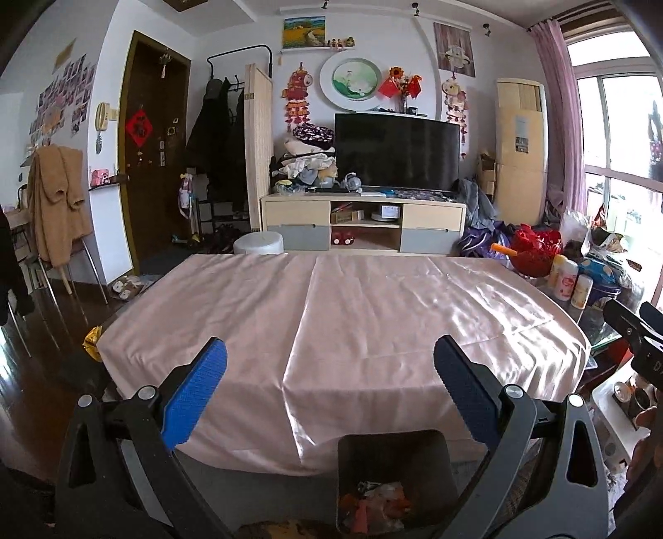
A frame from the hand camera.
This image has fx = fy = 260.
Prompt: How far away from the viewer does the surface at [453, 356] sit? Answer in a sentence.
Response: It's roughly 3.5 inches from the lens.

Prompt: whats closer to the camera the pink-draped table located at [373, 323] or the bin located at [393, 456]
Tell me briefly.
Response: The bin, it seems.

Prompt: How far off is the surface at [466, 293] from whoever took this picture? Answer in a sentence.
Response: The camera is 21.1 inches from the surface at [466, 293].

Prompt: How far do you reckon the bin located at [393, 456] is from the pink-draped table located at [373, 323]? Tell me briefly.
Response: 9.5 inches

Prompt: i need the depth for the surface at [243, 264]
Tell me briefly.
Response: Close to 27.7 inches.

Prompt: From the camera's point of view, is the surface at [214, 167] more than 160 inches away?
Response: No

